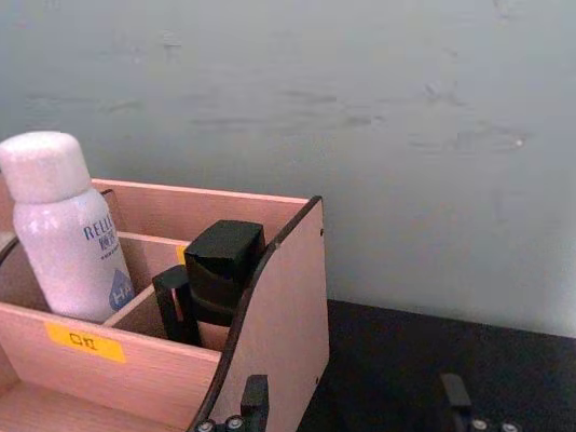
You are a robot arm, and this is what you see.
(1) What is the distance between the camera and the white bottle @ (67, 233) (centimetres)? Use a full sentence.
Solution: The range from the camera to the white bottle @ (67, 233) is 21.0 centimetres.
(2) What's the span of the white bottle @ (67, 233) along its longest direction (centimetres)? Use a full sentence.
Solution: Physically, the white bottle @ (67, 233) is about 10.1 centimetres in length.
